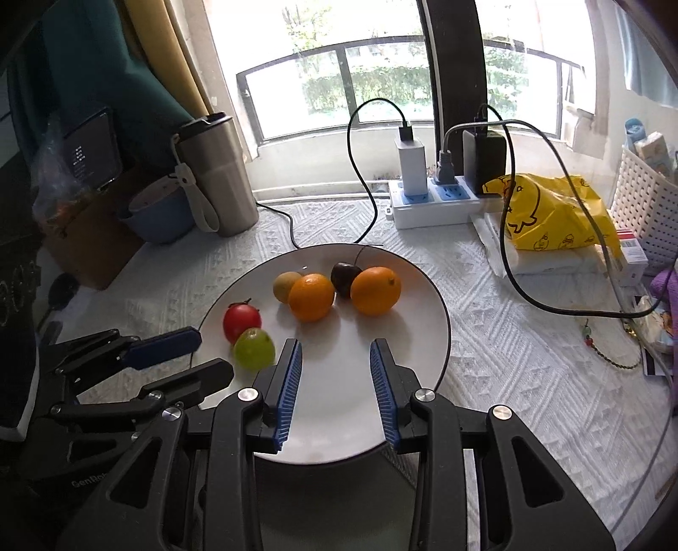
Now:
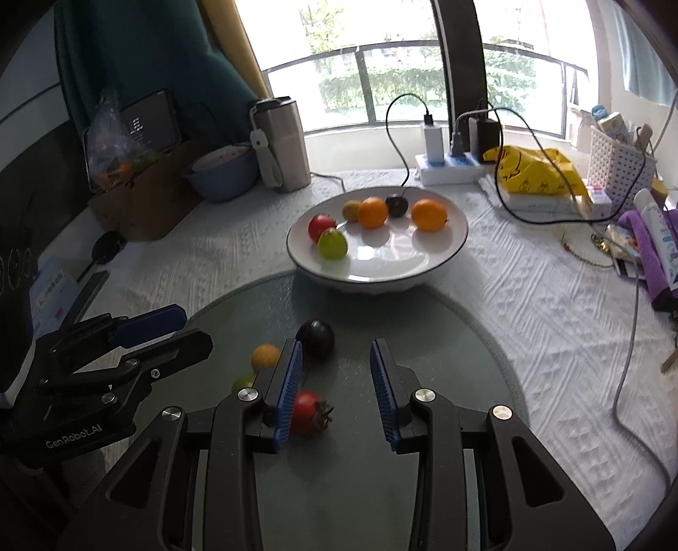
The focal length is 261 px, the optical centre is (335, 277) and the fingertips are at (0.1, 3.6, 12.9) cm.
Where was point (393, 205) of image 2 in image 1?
[343, 278]
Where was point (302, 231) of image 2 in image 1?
[219, 321]
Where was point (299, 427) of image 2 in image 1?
out of view
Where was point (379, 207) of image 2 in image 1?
[318, 290]
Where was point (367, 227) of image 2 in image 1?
[302, 321]
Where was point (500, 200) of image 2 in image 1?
[504, 265]
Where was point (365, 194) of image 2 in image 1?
[309, 256]
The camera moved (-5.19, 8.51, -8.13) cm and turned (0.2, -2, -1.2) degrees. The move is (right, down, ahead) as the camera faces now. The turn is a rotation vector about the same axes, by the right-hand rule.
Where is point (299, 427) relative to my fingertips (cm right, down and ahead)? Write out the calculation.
Same point in image 1: out of view, so can't triangulate
Depth by eye ≈ 12.9 cm
Right of the camera ≈ -2.0 cm
Down from the camera ≈ 8.4 cm
Offset = (right, down, depth) - fingertips = (-2.0, 8.4, 12.9) - (0.1, 3.6, 12.9) = (-2.1, 4.8, 0.0) cm
Is that point where the fingertips would close? no
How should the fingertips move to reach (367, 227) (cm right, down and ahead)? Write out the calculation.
Same point in image 1: (302, 321)
Lens distortion: small
Corrected for the turn = (302, 321) rotated by (-0.2, 2, 1.2) degrees = (310, 321)
Shift in y = 321 - 227 = 94 px
Pixels from centre = 321 - 277 = 44 px
Depth = (focal length · move down - pixels from centre · move ahead) / shift = (261 · 8.51 - 44 · (-8.13)) / 94 = (2221.11 - (-357.72)) / 94 = 2578.83 / 94 = 27.4 cm
Right of the camera = (x - centre x) · depth / focal length = (367 - 335) · 27.4 / 261 = 3.4 cm
Down from the camera = (y - centre y) · depth / focal length = (227 - 277) · 27.4 / 261 = -5.2 cm
Offset = (right, down, depth) - fingertips = (3.4, -5.2, 27.4) - (0.1, 3.6, 12.9) = (3.3, -8.8, 14.5) cm
Is that point where the fingertips would close? no
